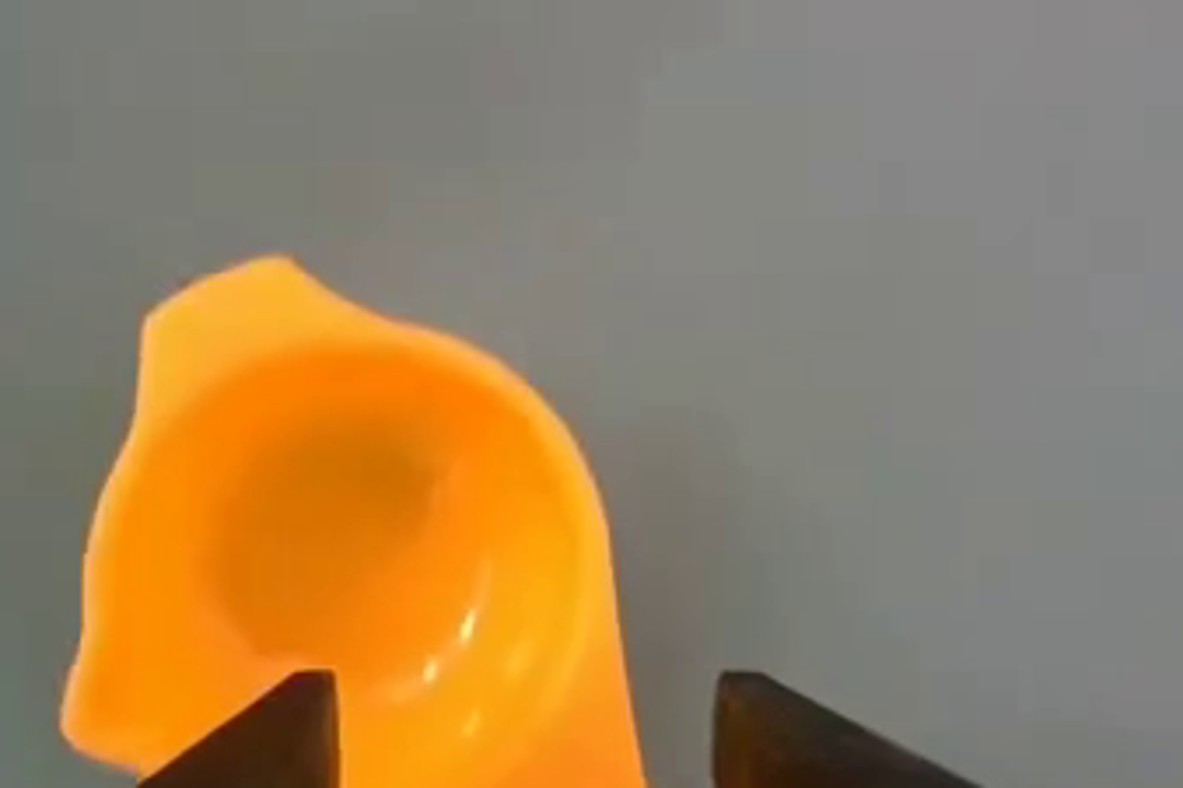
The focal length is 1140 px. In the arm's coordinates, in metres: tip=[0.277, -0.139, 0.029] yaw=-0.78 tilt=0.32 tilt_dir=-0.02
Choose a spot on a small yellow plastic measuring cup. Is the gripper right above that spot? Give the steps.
Small yellow plastic measuring cup: at (351, 509)
Where the gripper would land: (501, 693)
Error right in the picture ≈ -0.014 m
Error up in the picture ≈ 0.018 m
Picture right, in the arm's axes = (cos(yaw), sin(yaw)) = (cos(-0.78), sin(-0.78)) = (0.711, -0.703)
Picture up, in the arm's axes = (-sin(yaw), cos(yaw)) = (0.703, 0.711)
Move = error right × picture right + error up × picture up = -0.014 × (0.711, -0.703) + 0.018 × (0.703, 0.711) = (0.003, 0.023) m
Target = tip + move = (0.277, -0.139) + (0.003, 0.023) = (0.280, -0.116) m
Length of the move = √(0.003² + 0.023²) = 0.023 m
Lined up (within 0.02 m)? 0.023 ≥ 0.02, so no
